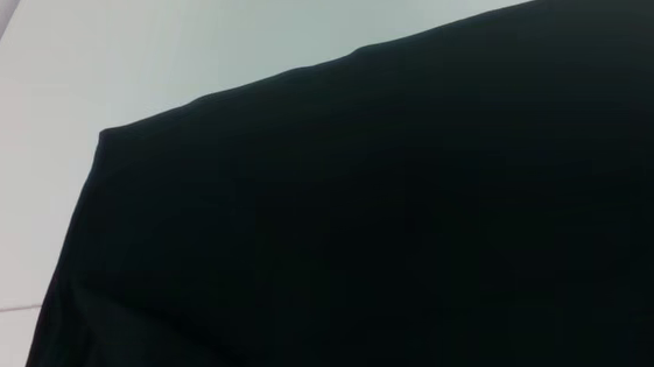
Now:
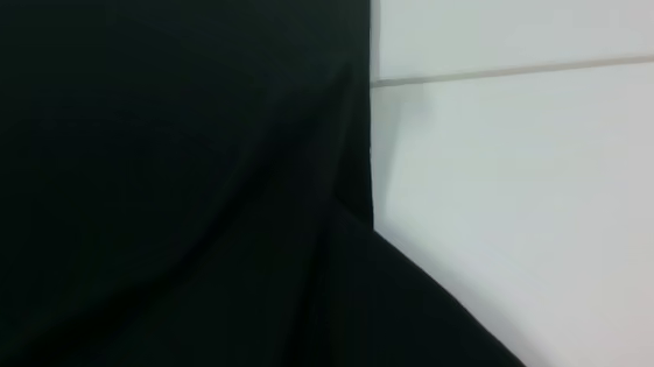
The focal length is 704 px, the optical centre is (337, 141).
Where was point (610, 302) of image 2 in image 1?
out of view
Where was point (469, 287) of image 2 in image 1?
out of view
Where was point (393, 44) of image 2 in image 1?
out of view
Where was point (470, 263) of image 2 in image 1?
out of view
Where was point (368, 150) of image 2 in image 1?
out of view
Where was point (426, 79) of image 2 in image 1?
out of view
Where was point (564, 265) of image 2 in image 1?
out of view
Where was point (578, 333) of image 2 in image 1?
out of view
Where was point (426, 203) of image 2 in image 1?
out of view
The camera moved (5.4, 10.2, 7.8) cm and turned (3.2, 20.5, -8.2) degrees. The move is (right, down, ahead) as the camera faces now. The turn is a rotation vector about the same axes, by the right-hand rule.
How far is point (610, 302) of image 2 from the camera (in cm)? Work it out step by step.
Same point in image 1: out of view, so can't triangulate
Estimated depth ≈ 22.8 cm
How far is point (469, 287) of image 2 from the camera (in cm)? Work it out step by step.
Same point in image 1: out of view, so can't triangulate
Estimated depth ≈ 23.8 cm
